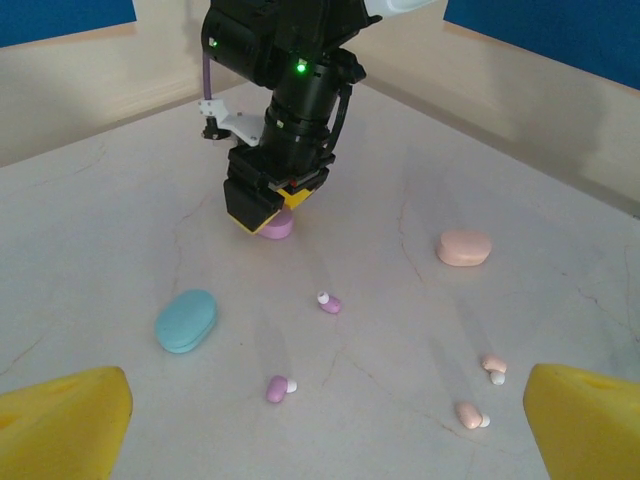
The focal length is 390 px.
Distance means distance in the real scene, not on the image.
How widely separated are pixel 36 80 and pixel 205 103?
27.1cm

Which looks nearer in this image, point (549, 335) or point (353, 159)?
point (549, 335)

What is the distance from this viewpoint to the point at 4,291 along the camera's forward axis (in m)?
0.38

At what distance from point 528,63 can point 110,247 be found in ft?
2.12

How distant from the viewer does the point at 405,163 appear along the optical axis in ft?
1.90

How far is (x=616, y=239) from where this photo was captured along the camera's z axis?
503 millimetres

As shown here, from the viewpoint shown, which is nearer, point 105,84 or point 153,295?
point 153,295

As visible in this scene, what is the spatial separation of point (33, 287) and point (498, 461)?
44.7 centimetres

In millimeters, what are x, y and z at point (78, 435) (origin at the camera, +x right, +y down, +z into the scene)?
(-46, 37, 74)

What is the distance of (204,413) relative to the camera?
31.6 centimetres

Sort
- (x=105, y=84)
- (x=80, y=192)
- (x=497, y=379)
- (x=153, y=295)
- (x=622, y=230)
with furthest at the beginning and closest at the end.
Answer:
(x=105, y=84) > (x=622, y=230) > (x=80, y=192) > (x=153, y=295) > (x=497, y=379)

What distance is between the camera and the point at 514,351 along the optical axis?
378 millimetres

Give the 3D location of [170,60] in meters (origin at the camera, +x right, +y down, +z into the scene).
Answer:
(-0.234, -0.279, 0.608)

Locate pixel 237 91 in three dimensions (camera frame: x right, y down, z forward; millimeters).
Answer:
(-145, -259, 685)

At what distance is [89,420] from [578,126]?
718 mm

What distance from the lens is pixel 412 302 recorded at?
0.41 meters

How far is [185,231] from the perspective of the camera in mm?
449

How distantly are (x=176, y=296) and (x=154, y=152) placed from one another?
0.25 meters

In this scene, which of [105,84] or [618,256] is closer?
[618,256]

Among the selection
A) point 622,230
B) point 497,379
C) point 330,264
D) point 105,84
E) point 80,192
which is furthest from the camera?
point 105,84

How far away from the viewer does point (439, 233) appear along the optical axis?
0.48 meters

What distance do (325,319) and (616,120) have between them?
1.717 ft

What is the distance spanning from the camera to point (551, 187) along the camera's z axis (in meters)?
0.57
